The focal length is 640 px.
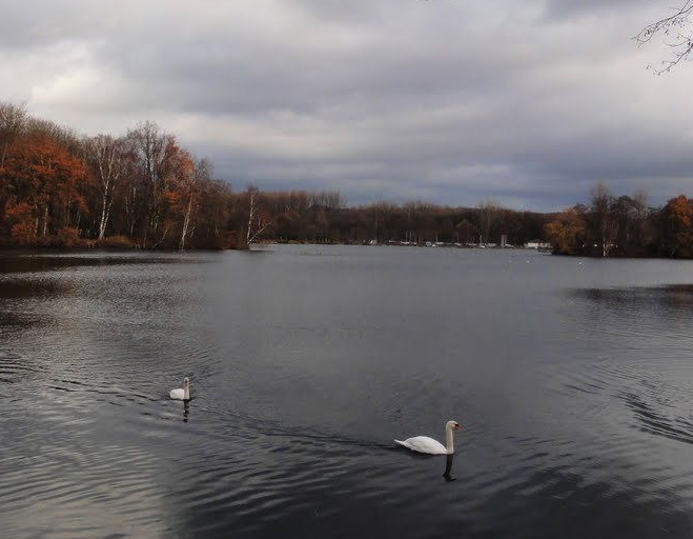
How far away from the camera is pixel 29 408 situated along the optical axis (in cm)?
1206

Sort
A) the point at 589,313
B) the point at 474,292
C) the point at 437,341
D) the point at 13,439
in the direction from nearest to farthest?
the point at 13,439
the point at 437,341
the point at 589,313
the point at 474,292

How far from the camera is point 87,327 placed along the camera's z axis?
2129 cm

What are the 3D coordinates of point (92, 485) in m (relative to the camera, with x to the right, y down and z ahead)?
(-3.38, 2.89, 8.60)

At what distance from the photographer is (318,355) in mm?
18110

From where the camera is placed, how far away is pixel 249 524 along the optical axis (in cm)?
766

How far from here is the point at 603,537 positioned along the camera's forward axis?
7.60 m

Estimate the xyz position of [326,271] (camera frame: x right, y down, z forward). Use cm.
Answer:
(-169, 18, 5576)

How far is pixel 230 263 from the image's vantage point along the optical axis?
60.2m

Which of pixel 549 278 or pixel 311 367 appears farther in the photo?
pixel 549 278

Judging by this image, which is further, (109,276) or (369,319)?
(109,276)

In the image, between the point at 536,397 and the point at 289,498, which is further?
the point at 536,397

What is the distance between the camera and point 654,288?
4532cm

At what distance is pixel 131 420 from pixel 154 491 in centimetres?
346

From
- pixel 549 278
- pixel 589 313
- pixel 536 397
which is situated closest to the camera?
pixel 536 397

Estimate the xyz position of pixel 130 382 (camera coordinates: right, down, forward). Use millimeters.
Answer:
(-4789, 2529, 14390)

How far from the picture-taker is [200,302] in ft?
95.5

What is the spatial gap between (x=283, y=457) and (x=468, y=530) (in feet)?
11.0

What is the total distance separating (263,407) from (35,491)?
497 centimetres

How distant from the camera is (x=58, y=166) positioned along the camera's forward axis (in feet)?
234

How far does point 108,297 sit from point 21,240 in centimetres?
4920

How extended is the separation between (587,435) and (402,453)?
3867 mm

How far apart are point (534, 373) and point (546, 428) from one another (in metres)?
4.94
